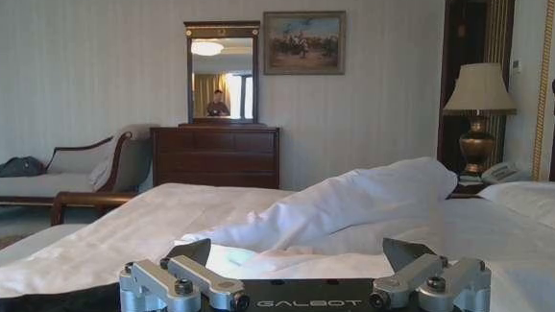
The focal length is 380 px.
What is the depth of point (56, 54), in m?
3.584
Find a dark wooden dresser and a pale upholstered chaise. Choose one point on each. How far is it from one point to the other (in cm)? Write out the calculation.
Dark wooden dresser: pixel (200, 155), depth ≈ 321.7 cm
Pale upholstered chaise: pixel (114, 164), depth ≈ 301.4 cm
Gap across the image ≈ 64.7 cm
Depth gap = 321.7 - 301.4 = 20.3 cm
Total distance = √(gap across the image² + depth gap²) = √(64.7² + 20.3²) = 67.8 cm
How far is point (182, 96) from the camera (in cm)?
358.8
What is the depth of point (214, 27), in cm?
342.5
